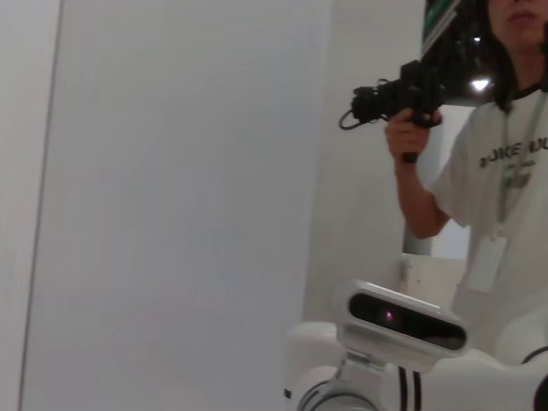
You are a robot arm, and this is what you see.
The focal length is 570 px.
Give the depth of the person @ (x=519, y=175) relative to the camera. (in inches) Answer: about 40.4 inches
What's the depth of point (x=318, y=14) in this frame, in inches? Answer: about 34.2 inches
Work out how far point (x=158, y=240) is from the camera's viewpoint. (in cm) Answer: about 82.3 centimeters
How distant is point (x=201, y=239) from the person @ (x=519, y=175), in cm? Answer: about 58.7 centimeters
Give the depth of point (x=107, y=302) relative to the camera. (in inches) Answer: about 31.9 inches
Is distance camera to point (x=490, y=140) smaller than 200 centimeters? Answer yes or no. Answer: yes
